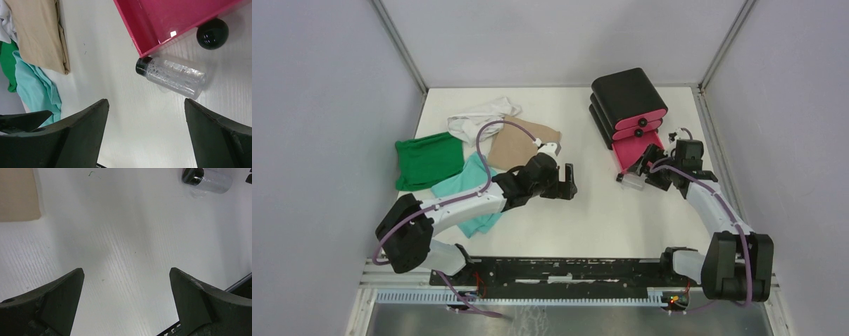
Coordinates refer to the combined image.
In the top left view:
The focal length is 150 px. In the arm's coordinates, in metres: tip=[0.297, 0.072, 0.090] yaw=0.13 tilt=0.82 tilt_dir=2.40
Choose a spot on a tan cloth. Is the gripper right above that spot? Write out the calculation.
Tan cloth: pixel (37, 31)
Where the gripper would land: (170, 87)
Error right in the image ≈ -0.365 m
Error up in the image ≈ 0.077 m
Image right, in the arm's axes = (cos(yaw), sin(yaw)) = (cos(0.13), sin(0.13)) = (0.992, 0.130)
Image up, in the arm's axes = (-sin(yaw), cos(yaw)) = (-0.130, 0.992)
Move = error right · image right + error up · image up = -0.365 · (0.992, 0.130) + 0.077 · (-0.130, 0.992) = (-0.372, 0.029) m
New position = tip + move = (0.297, 0.072) + (-0.372, 0.029) = (-0.075, 0.101) m
Distance to move = √((-0.372)² + 0.029²) = 0.373 m
Lined up (within 0.02 m)? 0.373 ≥ 0.02, so no
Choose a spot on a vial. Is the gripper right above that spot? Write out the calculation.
Vial: pixel (174, 77)
Where the gripper would land: (170, 87)
Error right in the image ≈ 0.004 m
Error up in the image ≈ 0.014 m
Image right, in the arm's axes = (cos(yaw), sin(yaw)) = (cos(0.13), sin(0.13)) = (0.992, 0.130)
Image up, in the arm's axes = (-sin(yaw), cos(yaw)) = (-0.130, 0.992)
Move = error right · image right + error up · image up = 0.004 · (0.992, 0.130) + 0.014 · (-0.130, 0.992) = (0.002, 0.014) m
New position = tip + move = (0.297, 0.072) + (0.002, 0.014) = (0.299, 0.086) m
Distance to move = √(0.002² + 0.014²) = 0.014 m
Lined up (within 0.02 m)? 0.014 < 0.02, so yes
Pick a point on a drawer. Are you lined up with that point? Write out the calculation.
Drawer: pixel (174, 17)
Where the gripper would land: (170, 87)
Error right in the image ≈ -0.010 m, after correcting for the viewing angle (in raw pixels, the point is right of the landing spot)
Error up in the image ≈ 0.085 m
Image right, in the arm's axes = (cos(yaw), sin(yaw)) = (cos(0.13), sin(0.13)) = (0.992, 0.130)
Image up, in the arm's axes = (-sin(yaw), cos(yaw)) = (-0.130, 0.992)
Move = error right · image right + error up · image up = -0.010 · (0.992, 0.130) + 0.085 · (-0.130, 0.992) = (-0.021, 0.083) m
New position = tip + move = (0.297, 0.072) + (-0.021, 0.083) = (0.276, 0.155) m
Distance to move = √((-0.021)² + 0.083²) = 0.086 m
Lined up (within 0.02 m)? 0.086 ≥ 0.02, so no
